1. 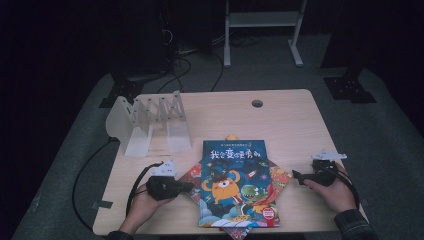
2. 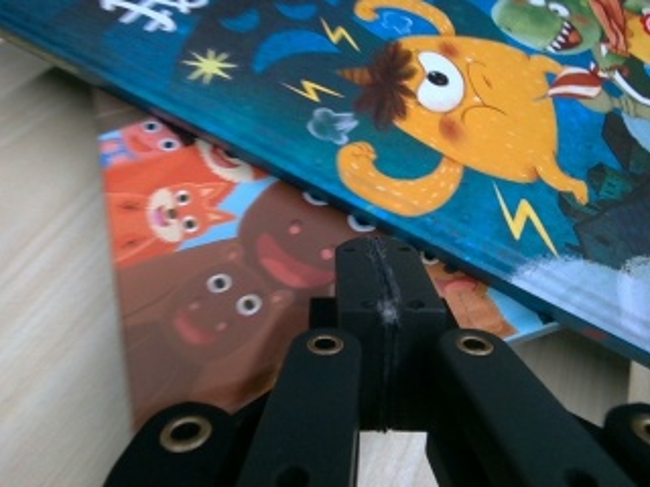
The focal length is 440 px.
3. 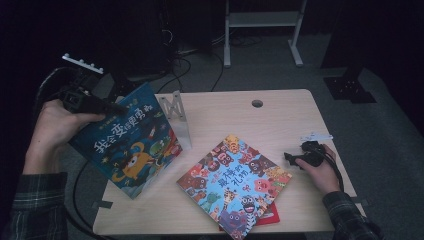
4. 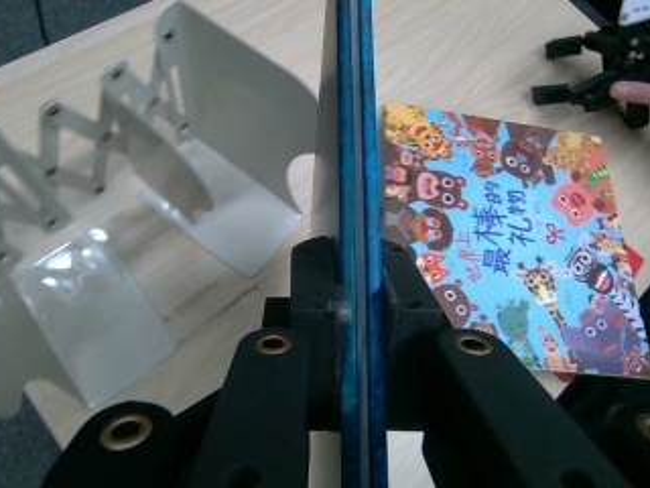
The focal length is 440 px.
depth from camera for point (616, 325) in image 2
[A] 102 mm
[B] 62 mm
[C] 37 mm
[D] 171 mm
[A]
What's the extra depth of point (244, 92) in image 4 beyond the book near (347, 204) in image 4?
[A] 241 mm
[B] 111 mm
[A]
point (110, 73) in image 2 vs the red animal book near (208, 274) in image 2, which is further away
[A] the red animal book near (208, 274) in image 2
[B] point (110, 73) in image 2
[B]
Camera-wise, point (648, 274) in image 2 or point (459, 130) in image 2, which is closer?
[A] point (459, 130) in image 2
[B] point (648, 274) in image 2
[B]
